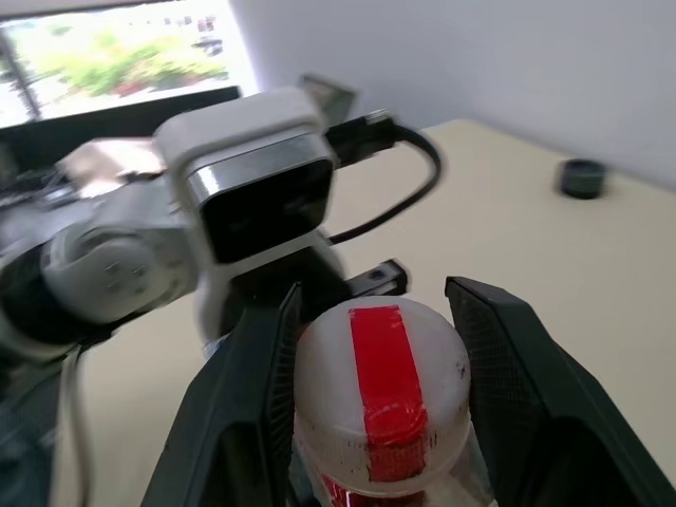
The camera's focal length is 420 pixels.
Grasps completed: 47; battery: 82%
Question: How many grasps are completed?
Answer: 47 grasps have been completed.

Question: Determine whether the cap seen at x=381, y=386 is located at a distance greater than 20 centimeters from the camera.
Answer: No.

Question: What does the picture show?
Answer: A black gripper holds a white-capped bottle with a red strip near another robot arm at a pale table.

Question: Which one's further back, the spot at x=225, y=121 or the spot at x=349, y=423?
Answer: spot at x=225, y=121

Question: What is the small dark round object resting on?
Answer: on the pale tabletop

Question: Between the spot at x=53, y=278 and the spot at x=445, y=412, which is further from where the shot was taken?
Answer: spot at x=53, y=278

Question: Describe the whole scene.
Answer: A gripper's black fingers hold a bottle with a white cap marked by a red strip, above a pale tabletop. Behind it is a white and black robot arm with a dark cable, and a small dark round object sits farther back on the table. A bright window with greenery outside is at the upper left.

